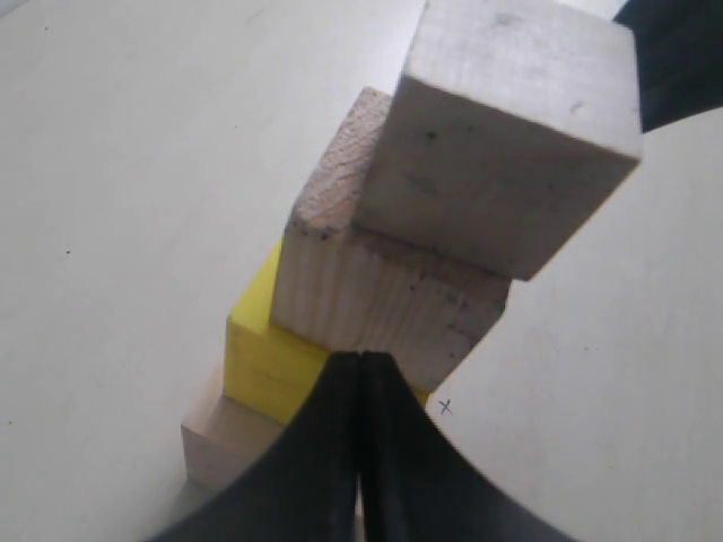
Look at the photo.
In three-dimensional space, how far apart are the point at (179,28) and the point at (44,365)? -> They're about 28 cm apart.
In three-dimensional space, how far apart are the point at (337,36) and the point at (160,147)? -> They're about 20 cm apart.
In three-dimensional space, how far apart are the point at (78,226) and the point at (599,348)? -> They're about 32 cm apart.
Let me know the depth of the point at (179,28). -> 43 cm or so.
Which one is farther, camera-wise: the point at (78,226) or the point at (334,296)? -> My answer is the point at (78,226).
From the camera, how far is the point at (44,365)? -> It's 27 cm away.
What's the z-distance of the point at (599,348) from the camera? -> 35 cm.
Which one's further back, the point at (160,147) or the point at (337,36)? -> The more distant is the point at (337,36).
